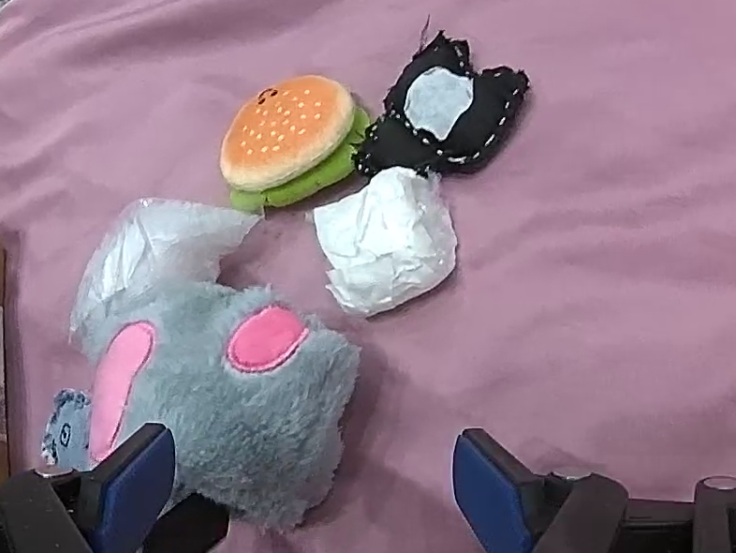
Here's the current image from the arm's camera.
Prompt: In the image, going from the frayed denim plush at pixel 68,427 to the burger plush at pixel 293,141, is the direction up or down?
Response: up

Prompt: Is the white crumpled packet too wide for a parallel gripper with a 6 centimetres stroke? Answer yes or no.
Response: No.

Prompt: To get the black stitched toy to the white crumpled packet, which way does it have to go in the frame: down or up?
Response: down

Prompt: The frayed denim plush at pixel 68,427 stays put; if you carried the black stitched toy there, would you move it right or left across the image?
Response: left

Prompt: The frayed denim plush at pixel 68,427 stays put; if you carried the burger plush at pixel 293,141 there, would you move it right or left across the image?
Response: left

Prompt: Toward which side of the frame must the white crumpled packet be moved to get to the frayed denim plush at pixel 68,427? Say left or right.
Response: left

